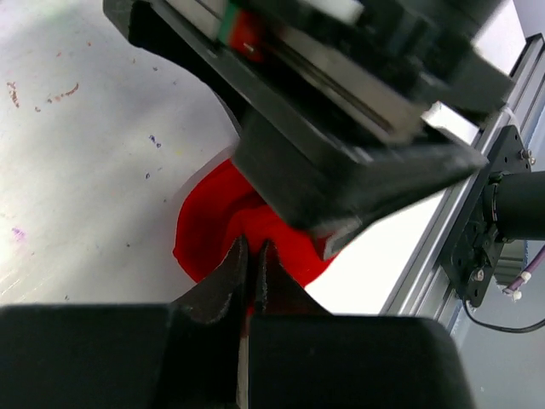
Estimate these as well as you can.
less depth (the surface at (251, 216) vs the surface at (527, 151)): The surface at (251, 216)
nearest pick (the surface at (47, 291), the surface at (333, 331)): The surface at (333, 331)
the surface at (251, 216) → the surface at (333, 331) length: 11 cm
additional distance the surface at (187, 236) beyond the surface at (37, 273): 3 cm
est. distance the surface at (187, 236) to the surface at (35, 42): 9 cm
